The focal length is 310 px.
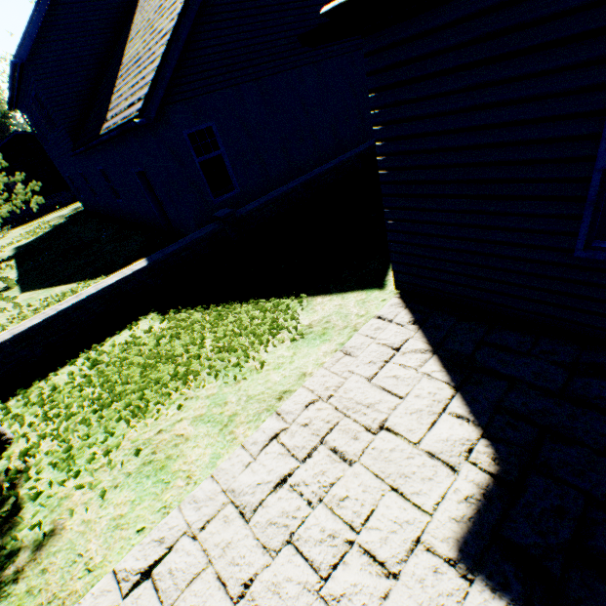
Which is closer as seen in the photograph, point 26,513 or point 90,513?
point 90,513

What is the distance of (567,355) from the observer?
3232 mm

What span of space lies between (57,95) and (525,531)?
66.5 feet

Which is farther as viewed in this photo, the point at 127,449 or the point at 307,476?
the point at 127,449

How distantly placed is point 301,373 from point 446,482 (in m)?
1.98

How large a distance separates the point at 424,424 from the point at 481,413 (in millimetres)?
550

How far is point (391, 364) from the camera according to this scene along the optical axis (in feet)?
12.3

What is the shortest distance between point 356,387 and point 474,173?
261 centimetres

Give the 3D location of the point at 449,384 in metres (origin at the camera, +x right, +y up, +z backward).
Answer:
(1.56, -0.88, -3.33)

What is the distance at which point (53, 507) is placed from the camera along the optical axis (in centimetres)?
340

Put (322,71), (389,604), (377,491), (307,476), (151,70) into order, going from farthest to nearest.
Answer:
1. (322,71)
2. (151,70)
3. (307,476)
4. (377,491)
5. (389,604)

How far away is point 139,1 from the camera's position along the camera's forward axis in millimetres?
13087

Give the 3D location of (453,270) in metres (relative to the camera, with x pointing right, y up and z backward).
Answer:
(1.92, 0.41, -4.00)

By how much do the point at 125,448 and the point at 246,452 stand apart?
1660 millimetres

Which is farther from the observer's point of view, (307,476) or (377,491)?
(307,476)

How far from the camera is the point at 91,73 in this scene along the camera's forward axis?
14.5m

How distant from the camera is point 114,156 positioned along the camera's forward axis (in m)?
11.3

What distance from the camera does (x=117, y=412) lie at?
4.35 meters

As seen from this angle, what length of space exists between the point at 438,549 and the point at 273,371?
2.54 metres

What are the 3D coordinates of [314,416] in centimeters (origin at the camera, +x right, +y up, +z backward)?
(13, -126, -347)

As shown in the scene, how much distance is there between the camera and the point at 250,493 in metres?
2.97

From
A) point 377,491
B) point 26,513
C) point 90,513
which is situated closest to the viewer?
point 377,491

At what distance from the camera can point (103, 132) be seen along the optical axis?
9896mm
